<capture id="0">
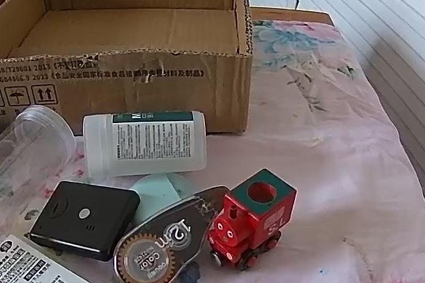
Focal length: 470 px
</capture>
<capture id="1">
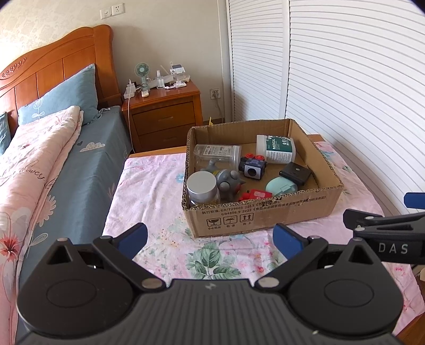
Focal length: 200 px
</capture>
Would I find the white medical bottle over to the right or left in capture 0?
Left.
